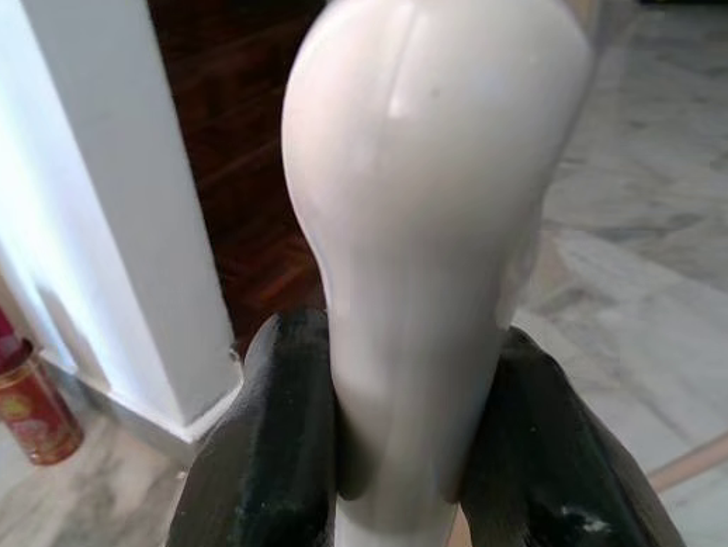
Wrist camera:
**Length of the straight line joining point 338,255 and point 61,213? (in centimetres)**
85.1 centimetres.

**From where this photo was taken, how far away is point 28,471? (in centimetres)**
105.1 centimetres.

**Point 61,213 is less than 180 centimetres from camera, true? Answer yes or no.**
Yes.

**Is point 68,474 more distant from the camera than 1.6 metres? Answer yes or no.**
No.

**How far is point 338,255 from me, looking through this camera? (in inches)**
2.4 inches.

